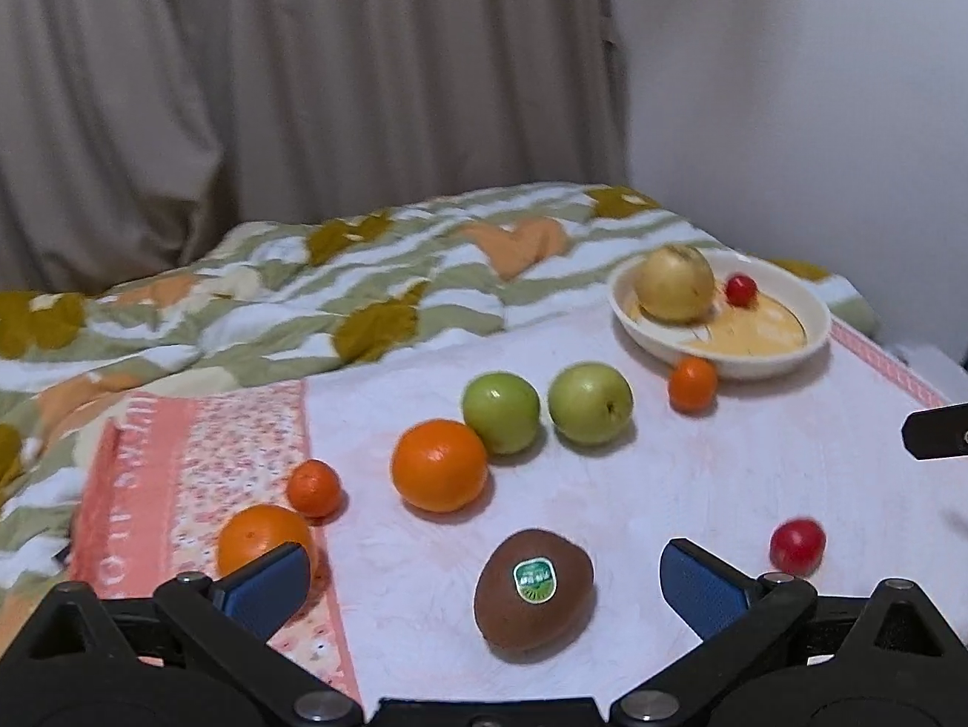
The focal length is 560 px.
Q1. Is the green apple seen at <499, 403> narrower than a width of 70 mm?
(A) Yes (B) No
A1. A

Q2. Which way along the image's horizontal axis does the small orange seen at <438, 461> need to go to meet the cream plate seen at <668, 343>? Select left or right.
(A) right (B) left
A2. A

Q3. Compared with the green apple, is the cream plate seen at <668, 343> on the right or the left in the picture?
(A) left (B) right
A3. B

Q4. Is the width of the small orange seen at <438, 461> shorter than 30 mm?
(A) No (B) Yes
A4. A

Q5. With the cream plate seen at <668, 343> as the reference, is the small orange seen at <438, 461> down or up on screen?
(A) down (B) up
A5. A

